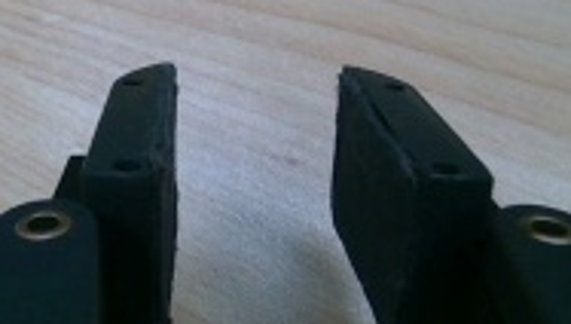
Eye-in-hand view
Operator: Quick one: the spot at (520,96) or the spot at (569,270), which is farther out from the camera?
Robot: The spot at (520,96).
Operator: Range to the spot at (545,117)?
Robot: ~138 millimetres.
Operator: How far would I have to move to get from the spot at (306,7) to the spot at (569,270) in a straight line?
Robot: ~96 millimetres.
Operator: What's the distance from my viewpoint to the spot at (282,288)?
Robot: ~119 millimetres.
Operator: If I'm looking through this camera, how far away is the spot at (306,7)?
Robot: ~149 millimetres.
Operator: Which is closer to where the photo was taken from, the spot at (438,108) or the spot at (508,319)?
Robot: The spot at (508,319).
